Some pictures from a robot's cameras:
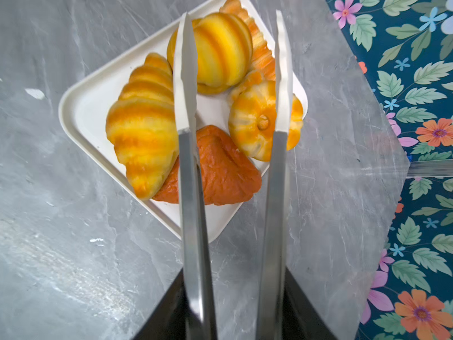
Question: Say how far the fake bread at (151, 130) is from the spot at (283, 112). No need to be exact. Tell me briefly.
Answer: 5 inches or so.

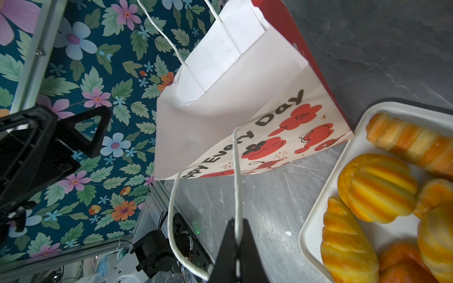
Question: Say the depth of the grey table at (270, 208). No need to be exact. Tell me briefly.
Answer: About 15 inches from the camera.

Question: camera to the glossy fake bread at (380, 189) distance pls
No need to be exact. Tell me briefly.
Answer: The glossy fake bread at (380, 189) sits about 8 inches away.

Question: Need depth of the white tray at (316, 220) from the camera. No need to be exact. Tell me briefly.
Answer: Estimated at 12 inches.

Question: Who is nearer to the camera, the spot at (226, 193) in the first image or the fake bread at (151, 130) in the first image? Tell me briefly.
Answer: The fake bread at (151, 130) in the first image, by the look of it.

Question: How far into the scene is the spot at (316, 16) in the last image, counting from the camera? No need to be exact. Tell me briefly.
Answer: Looks like 15 inches.

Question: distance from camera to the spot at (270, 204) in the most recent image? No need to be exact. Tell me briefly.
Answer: It's about 15 inches away.

